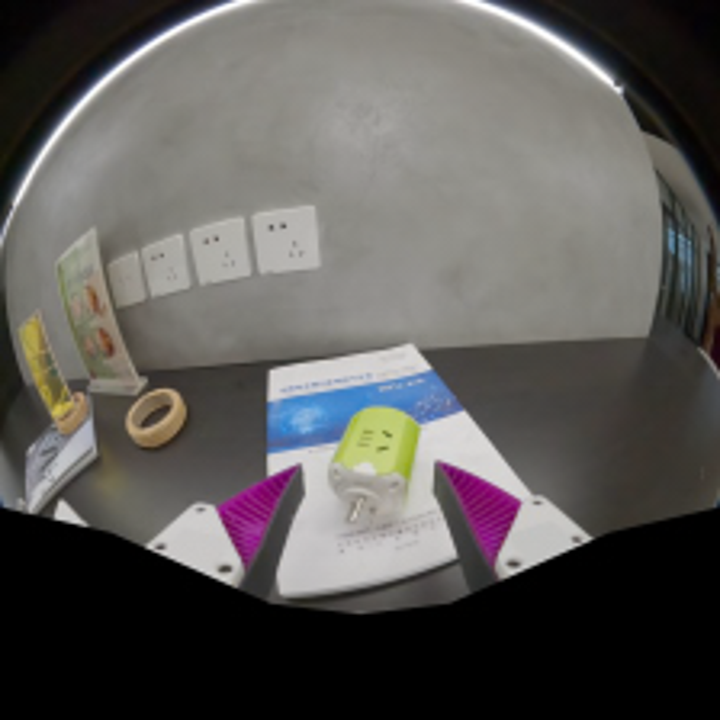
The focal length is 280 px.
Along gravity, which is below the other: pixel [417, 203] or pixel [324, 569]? pixel [324, 569]
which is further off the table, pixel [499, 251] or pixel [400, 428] pixel [499, 251]
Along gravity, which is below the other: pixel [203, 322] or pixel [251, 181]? pixel [203, 322]
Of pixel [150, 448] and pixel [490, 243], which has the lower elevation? pixel [150, 448]
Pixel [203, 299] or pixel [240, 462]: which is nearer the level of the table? pixel [240, 462]
